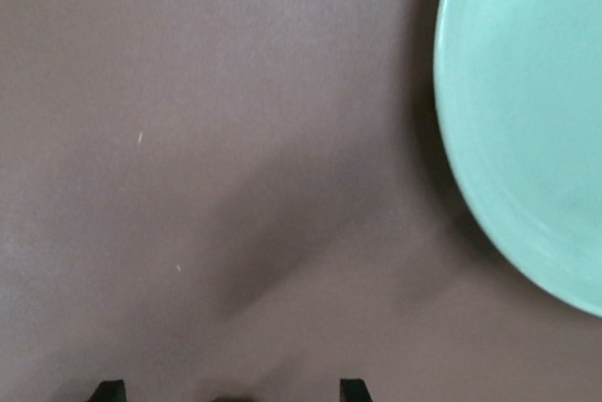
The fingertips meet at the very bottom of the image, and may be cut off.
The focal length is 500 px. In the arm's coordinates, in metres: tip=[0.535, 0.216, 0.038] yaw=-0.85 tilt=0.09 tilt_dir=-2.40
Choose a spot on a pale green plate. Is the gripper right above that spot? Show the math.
Pale green plate: pixel (556, 43)
Spot straight below the gripper: (237, 340)
Gap right in the picture: about 0.119 m
Gap up in the picture: about 0.116 m
Picture right, in the arm's axes = (cos(yaw), sin(yaw)) = (cos(-0.85), sin(-0.85)) = (0.660, -0.751)
Picture up, in the arm's axes = (-sin(yaw), cos(yaw)) = (0.751, 0.660)
Move = gap right * picture right + gap up * picture up = 0.119 * (0.660, -0.751) + 0.116 * (0.751, 0.660) = (0.166, -0.013) m
Goal = tip + move = (0.535, 0.216) + (0.166, -0.013) = (0.701, 0.203) m
Length of the move = sqrt(0.166^2 + (-0.013)^2) = 0.167 m
Lined up (within 0.02 m)? 0.167 >= 0.02, so no
